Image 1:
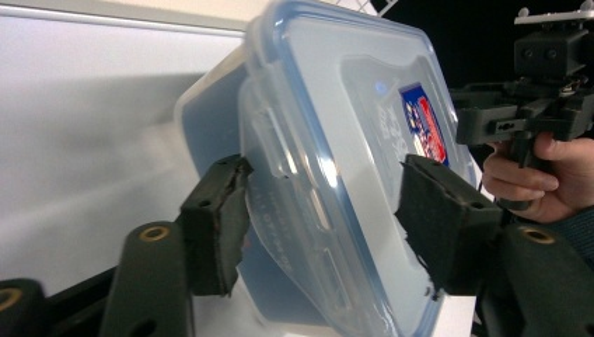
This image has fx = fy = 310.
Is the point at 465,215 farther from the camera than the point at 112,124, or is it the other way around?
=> The point at 112,124
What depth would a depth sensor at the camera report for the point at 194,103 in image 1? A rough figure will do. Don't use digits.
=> Twelve centimetres
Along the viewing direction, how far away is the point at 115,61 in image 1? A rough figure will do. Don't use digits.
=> Fifteen centimetres
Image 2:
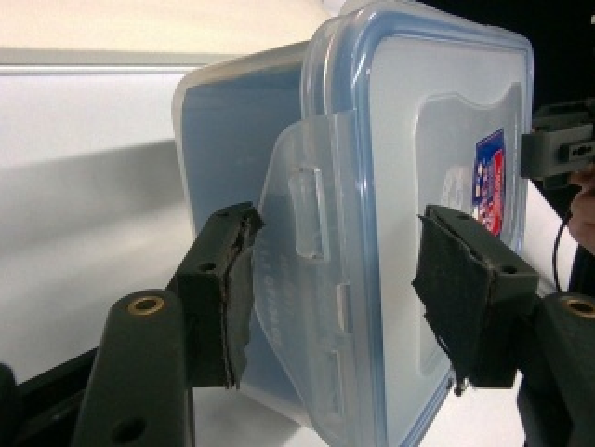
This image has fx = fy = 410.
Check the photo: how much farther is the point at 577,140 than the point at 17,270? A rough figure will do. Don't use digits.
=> Seven centimetres
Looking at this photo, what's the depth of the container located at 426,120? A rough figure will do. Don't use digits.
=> Thirteen centimetres
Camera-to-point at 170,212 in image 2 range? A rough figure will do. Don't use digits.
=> Eighteen centimetres
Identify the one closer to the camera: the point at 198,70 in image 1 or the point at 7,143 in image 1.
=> The point at 7,143 in image 1
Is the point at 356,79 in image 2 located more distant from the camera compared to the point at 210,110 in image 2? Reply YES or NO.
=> NO
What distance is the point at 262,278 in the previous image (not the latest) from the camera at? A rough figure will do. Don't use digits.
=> Twelve centimetres
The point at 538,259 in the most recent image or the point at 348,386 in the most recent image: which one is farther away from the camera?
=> The point at 538,259 in the most recent image
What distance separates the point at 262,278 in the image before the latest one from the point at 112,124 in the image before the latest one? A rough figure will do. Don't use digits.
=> Nine centimetres
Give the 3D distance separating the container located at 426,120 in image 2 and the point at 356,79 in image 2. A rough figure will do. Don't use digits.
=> Six centimetres
